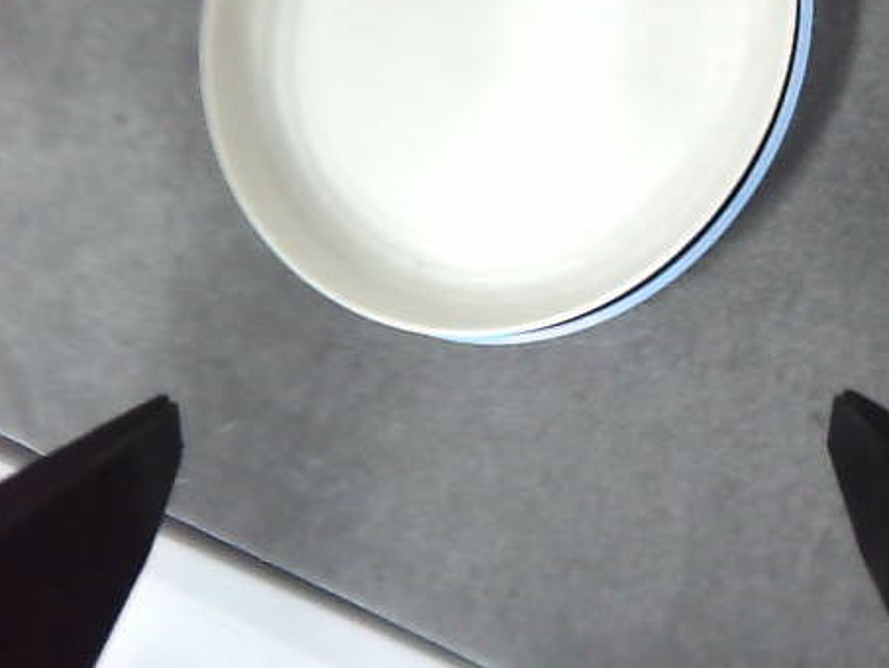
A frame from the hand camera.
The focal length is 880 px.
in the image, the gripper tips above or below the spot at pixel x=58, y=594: Above.
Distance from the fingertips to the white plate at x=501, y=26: 8.3 in.
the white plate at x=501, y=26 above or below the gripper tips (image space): Above.
